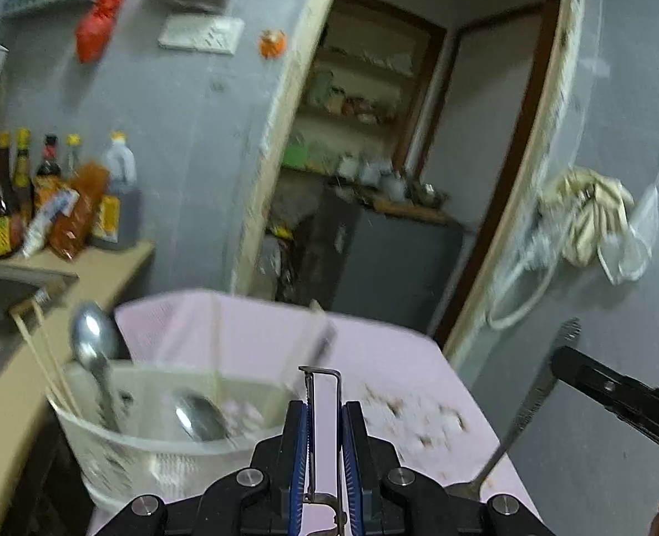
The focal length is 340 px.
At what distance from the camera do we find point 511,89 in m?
1.18

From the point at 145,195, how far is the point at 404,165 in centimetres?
162.1

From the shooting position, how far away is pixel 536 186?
2.842 ft

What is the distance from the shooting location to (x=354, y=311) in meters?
1.35

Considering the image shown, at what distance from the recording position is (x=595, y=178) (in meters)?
0.68

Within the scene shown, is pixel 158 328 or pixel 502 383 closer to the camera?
pixel 158 328

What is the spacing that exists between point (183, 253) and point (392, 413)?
0.60 metres

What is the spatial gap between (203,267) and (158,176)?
0.25 m

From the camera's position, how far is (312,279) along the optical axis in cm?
160.6

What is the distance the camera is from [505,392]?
36.79 inches

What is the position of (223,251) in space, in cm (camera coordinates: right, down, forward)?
(-25.2, -4.4, 79.2)

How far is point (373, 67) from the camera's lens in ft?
6.10

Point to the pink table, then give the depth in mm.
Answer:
[411, 377], 528 mm

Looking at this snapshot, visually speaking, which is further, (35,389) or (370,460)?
(35,389)

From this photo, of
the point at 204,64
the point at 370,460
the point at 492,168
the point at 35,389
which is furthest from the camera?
the point at 492,168

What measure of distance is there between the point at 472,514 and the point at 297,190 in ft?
6.88

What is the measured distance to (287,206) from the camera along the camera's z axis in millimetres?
2082

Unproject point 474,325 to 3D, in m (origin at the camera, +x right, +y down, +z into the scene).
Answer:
(0.464, 0.170, 1.012)

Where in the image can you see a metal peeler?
(328,499)
